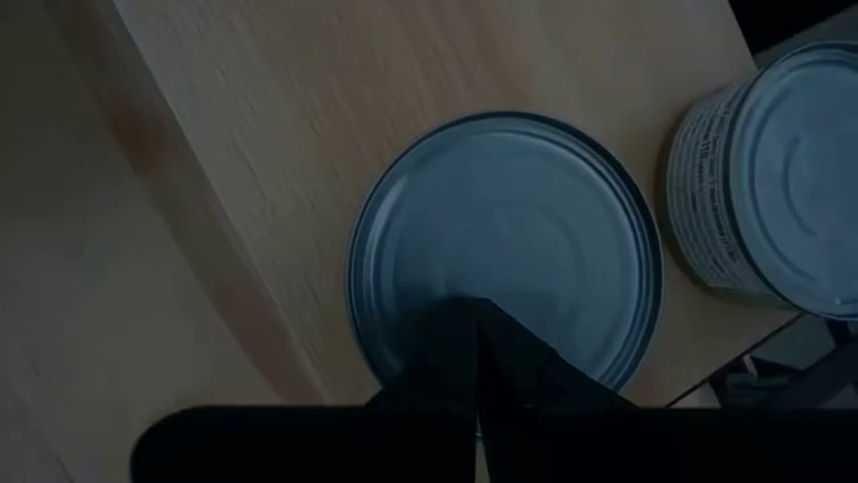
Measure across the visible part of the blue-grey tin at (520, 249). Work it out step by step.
True size: about 9.3 cm
Edge pixels: (351, 243), (660, 254)
Apparent size = sqrt((660 - 351)^2 + (254 - 243)^2) = 309 px
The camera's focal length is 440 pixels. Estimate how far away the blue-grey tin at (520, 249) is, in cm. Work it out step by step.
Depth = focal length * true size / apparent size = 440 * 9.3 / 309 = 13.2 cm
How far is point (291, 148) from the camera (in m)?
0.129
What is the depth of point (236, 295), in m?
0.262
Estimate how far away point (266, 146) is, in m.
0.128
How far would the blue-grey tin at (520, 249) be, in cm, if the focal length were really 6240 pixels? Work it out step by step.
Depth = focal length * true size / apparent size = 6240 * 9.3 / 309 = 187.8 cm
